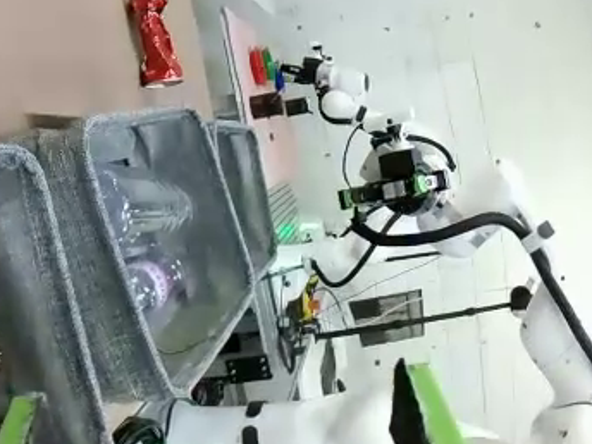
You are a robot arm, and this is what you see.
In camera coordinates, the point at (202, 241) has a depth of 69.4 centimeters.
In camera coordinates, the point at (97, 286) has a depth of 41.2 centimeters.
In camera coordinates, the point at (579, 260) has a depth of 360.4 centimeters.
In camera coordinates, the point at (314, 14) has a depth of 357.8 centimeters.
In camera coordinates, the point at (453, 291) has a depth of 364.7 centimeters.
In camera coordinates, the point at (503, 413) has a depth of 379.0 centimeters.
